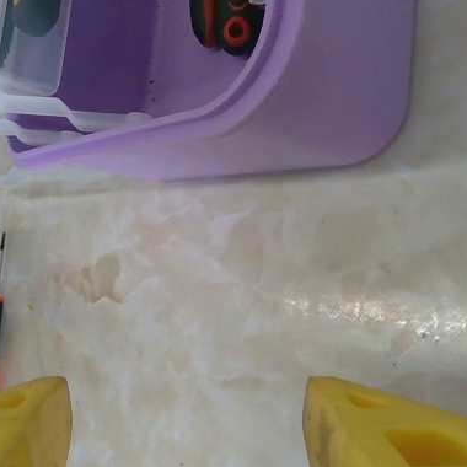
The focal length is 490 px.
Question: Sideways distance, fingertips to the case at [307, 79]? In cm, please.
Answer: right: 2.7 centimetres

Question: Robot self-check: advance 9 centimetres in gripper direction; still short of the case at [307, 79]? Return a boolean.
Answer: false

Question: In the gripper frame, how far must I translate up or down so I'm aligned with the case at [307, 79]? In cm, please.
Answer: up: 5.4 centimetres

